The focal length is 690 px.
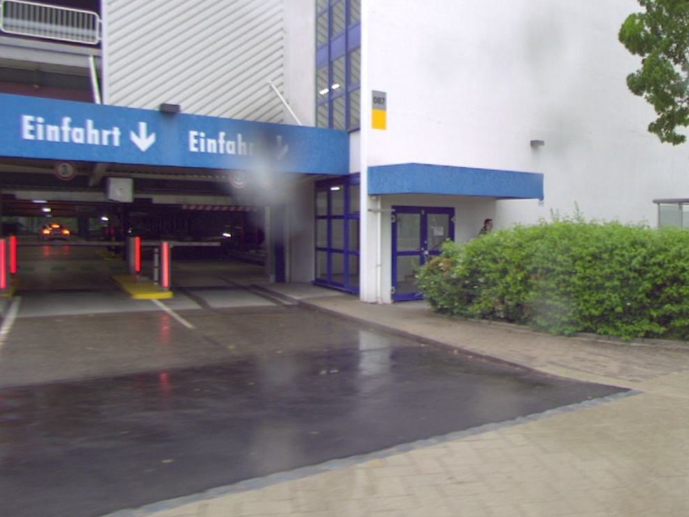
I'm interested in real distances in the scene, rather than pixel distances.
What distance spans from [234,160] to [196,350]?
6.08 m

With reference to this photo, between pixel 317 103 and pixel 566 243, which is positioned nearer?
pixel 566 243

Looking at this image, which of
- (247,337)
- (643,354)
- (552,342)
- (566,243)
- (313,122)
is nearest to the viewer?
(643,354)

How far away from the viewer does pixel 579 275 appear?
31.2ft

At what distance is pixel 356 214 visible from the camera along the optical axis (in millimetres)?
16035

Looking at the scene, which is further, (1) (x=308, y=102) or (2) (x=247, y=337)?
(1) (x=308, y=102)

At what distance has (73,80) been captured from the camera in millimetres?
21315

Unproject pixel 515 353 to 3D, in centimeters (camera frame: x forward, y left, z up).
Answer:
(827, -209, -112)

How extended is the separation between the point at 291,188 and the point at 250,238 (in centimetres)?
1390

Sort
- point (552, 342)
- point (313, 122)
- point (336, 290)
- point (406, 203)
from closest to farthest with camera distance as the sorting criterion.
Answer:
point (552, 342)
point (406, 203)
point (336, 290)
point (313, 122)

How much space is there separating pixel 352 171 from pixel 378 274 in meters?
2.46

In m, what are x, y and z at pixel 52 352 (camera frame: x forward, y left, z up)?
(9.22, 3.57, -1.12)

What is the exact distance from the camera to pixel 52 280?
22234 mm

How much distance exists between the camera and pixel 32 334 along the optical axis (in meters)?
10.8

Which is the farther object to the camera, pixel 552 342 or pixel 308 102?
pixel 308 102

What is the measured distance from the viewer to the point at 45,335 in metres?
10.7

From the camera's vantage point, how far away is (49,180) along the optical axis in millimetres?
18803

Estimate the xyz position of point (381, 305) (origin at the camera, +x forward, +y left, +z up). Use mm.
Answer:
(14218, -781, -926)

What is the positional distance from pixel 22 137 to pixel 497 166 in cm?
1054

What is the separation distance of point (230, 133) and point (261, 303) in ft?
11.8

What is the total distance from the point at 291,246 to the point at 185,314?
7.24m

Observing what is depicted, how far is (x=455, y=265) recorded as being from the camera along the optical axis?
39.4 ft

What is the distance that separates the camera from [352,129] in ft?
52.7
